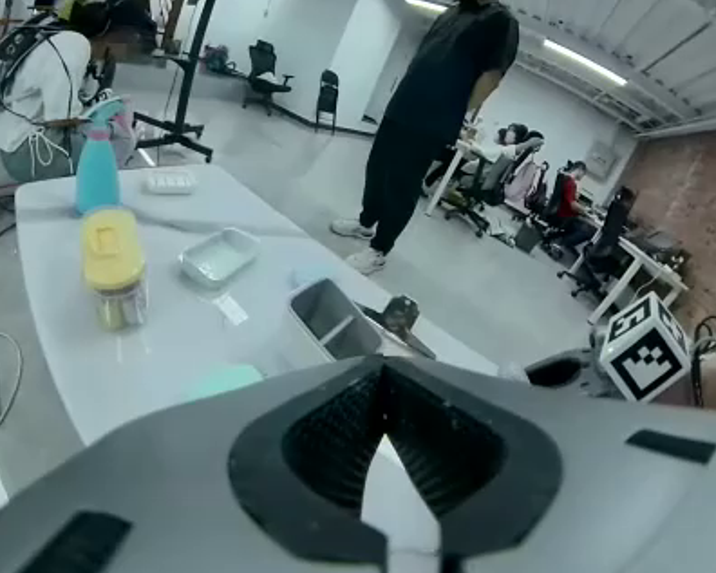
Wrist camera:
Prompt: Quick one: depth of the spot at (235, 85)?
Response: Roughly 127.4 inches from the viewpoint.

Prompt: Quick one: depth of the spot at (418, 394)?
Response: Roughly 3.7 inches from the viewpoint.

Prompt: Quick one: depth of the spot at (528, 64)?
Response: Roughly 121.2 inches from the viewpoint.

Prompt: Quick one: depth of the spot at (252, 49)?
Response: Roughly 115.1 inches from the viewpoint.

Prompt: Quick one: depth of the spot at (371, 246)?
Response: Roughly 53.9 inches from the viewpoint.

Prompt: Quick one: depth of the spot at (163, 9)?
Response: Roughly 108.5 inches from the viewpoint.

